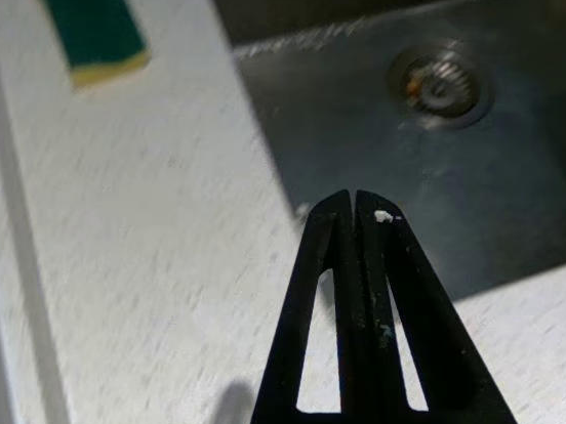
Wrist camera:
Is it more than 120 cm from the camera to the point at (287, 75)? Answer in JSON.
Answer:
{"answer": false}
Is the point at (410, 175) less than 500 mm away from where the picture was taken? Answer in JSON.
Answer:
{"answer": false}
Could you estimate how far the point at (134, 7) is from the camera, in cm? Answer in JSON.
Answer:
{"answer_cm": 47.7}
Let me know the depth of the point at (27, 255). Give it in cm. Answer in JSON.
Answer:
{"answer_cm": 37.4}
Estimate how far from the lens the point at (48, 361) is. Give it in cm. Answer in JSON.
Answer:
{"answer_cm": 35.2}
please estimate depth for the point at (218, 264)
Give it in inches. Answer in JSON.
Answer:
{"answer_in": 15.6}
